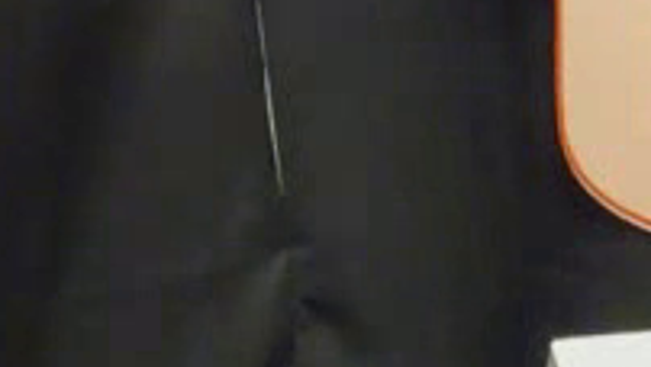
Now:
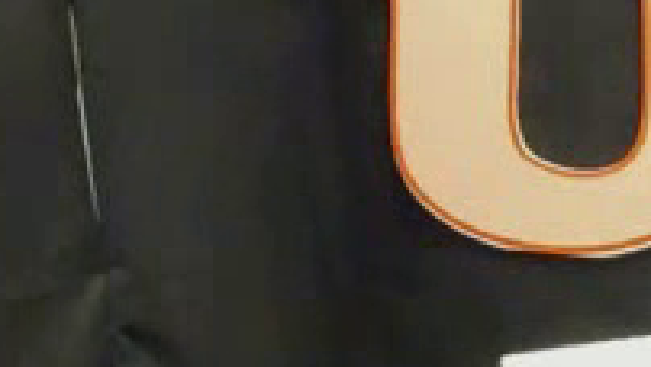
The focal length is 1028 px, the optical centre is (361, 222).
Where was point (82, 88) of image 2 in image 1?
[270, 77]
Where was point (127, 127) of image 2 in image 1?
[313, 113]
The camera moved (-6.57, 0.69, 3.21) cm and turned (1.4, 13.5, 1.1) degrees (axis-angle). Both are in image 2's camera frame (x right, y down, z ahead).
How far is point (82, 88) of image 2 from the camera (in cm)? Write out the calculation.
Same point in image 1: (270, 77)
Lens distortion: too large to triangulate
Depth ≈ 92.5 cm
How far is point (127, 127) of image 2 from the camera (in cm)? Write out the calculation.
Same point in image 1: (313, 113)
Lens distortion: too large to triangulate
Depth ≈ 92.7 cm
